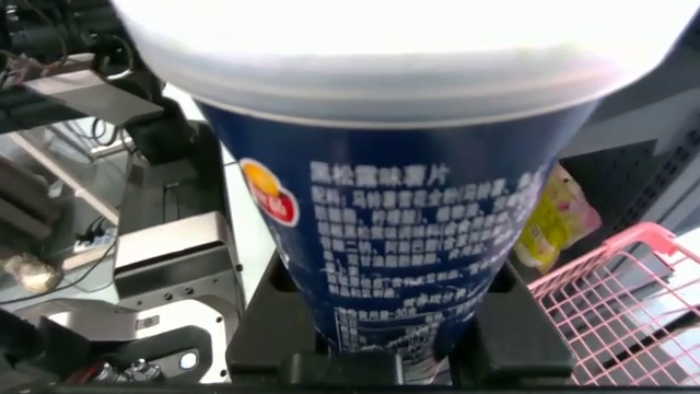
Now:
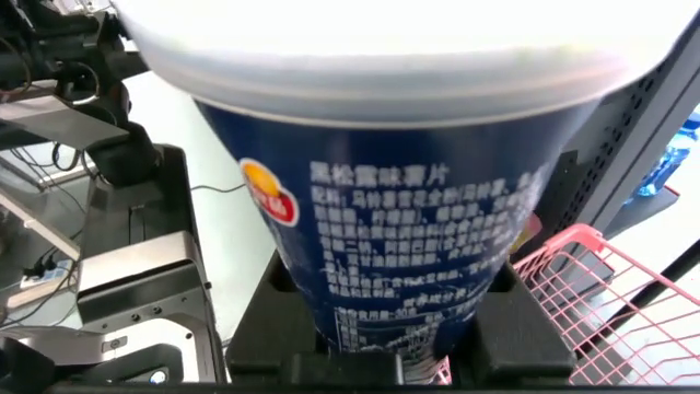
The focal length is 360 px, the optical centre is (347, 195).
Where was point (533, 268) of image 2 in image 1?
[587, 268]
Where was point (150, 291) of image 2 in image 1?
[183, 271]
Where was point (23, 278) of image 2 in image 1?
[76, 243]
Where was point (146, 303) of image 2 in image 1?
[179, 283]
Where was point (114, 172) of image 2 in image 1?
[150, 148]
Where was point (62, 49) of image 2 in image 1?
[97, 21]
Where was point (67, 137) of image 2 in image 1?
[104, 112]
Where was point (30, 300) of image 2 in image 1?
[82, 263]
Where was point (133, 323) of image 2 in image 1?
[166, 302]
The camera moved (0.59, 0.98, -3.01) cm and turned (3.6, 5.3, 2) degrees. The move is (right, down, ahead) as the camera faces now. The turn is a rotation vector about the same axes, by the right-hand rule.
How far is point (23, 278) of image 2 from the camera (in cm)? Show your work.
Match in image 1: (76, 243)
Lens distortion: small
With the camera's turn undone = (76, 243) rotated by (-3.6, -5.3, -2) degrees = (18, 282)
Parallax in x = 18 - 23 = -5 px, too small to triangulate
Depth by eye ≈ 145.2 cm
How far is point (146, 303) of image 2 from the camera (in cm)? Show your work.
Match in image 1: (179, 283)
Lens distortion: small
With the camera's turn undone = (179, 283) rotated by (-3.6, -5.3, -2) degrees = (137, 319)
Parallax in y = 319 - 303 = 16 px
Pixels from centre = 319 - 195 = 124 px
Depth = (focal length * move down - pixels from centre * move ahead) / parallax = (360 * 0.98 - 124 * (-3.01)) / 16 = (352.8 - (-373.24)) / 16 = 726.04 / 16 = 45.4 cm
